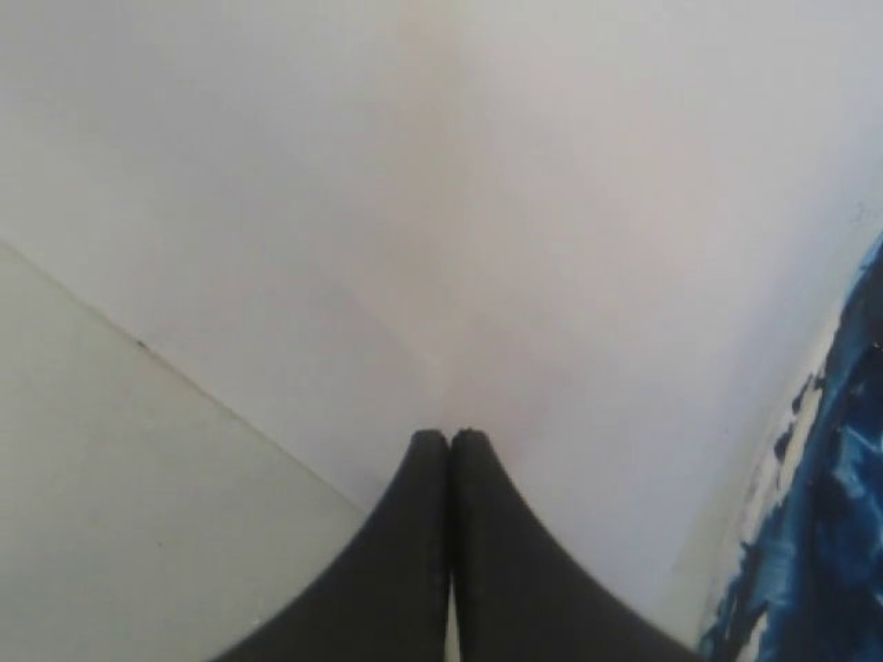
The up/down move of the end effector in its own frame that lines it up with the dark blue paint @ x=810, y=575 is 3.9 centimeters down.
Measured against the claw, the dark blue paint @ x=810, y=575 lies right.
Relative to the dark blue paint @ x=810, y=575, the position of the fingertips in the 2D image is higher.
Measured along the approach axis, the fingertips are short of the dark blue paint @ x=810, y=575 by 2.0 centimeters.
